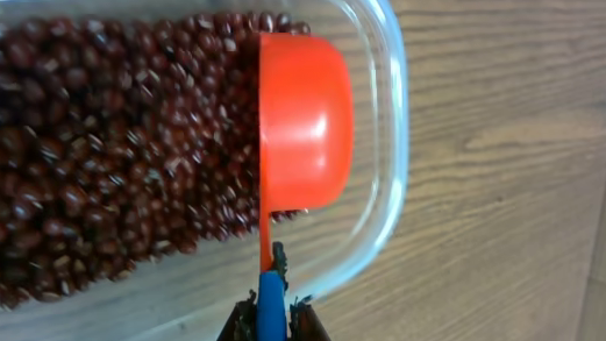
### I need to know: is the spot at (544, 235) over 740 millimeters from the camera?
Nope.

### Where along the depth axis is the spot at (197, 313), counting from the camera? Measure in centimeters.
19.6 centimeters.

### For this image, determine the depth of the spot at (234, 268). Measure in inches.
8.0 inches.

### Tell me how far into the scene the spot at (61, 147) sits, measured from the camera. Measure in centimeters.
11.3 centimeters.

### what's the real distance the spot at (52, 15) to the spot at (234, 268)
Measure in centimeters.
14.0 centimeters.

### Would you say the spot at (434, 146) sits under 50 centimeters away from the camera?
Yep.

